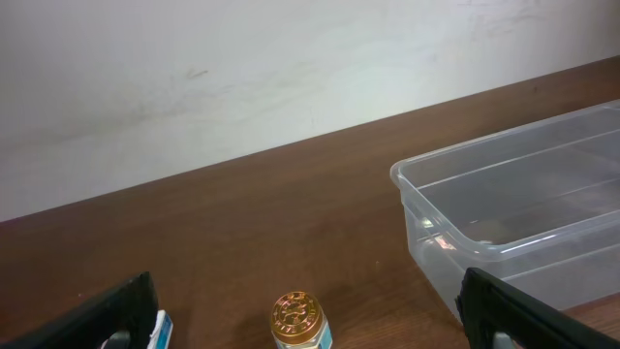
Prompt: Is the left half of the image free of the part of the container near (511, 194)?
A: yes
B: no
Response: A

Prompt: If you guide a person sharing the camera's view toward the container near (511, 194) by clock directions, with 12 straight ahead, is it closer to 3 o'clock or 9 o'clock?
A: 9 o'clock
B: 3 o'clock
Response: B

